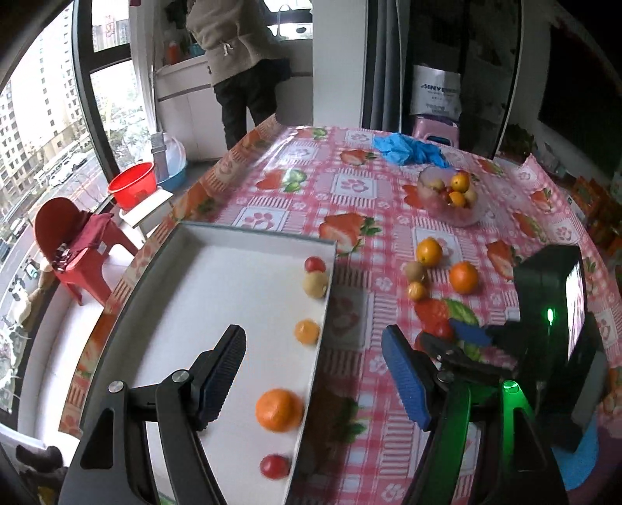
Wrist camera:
How far is the point at 205,437 to the red tomato @ 274,466 (cm)? Roughly is fine. Use a full sentence.
The actual distance between the point at 205,437 and the red tomato @ 274,466 is close to 7 centimeters.
Work out how far the point at 279,350 is from the camera's viewpoint. In cm, please. Roughly is fine. Use a full sentence.
The range from the camera to the point at 279,350 is 21 centimeters.
If I'm looking through this camera, how far away is the red tomato @ 274,466 (cm)? Roughly is fine. Use a full sentence.
From the lens, the red tomato @ 274,466 is about 13 centimeters away.
Estimate the camera's range to the white tray @ 194,291. In cm, please. Roughly is fine. Use a full sentence.
Relative to the camera, the white tray @ 194,291 sits at a depth of 25 centimeters.
Estimate how far from the lens the point at 397,441 is. In cm, please. Roughly is fine. Use a full sentence.
The estimated depth of the point at 397,441 from the camera is 15 centimeters.
What depth would a depth sensor at the camera report for the point at 274,208 (cm)? Roughly is fine. Use a full sentence.
The point at 274,208 appears at a camera distance of 35 centimeters.
If I drew a straight line from the white tray @ 194,291 to the point at 397,441, how long would it be (cm)? Roughly is fine. Use a full sentence.
Measured point to point, the white tray @ 194,291 and the point at 397,441 are 26 centimeters apart.
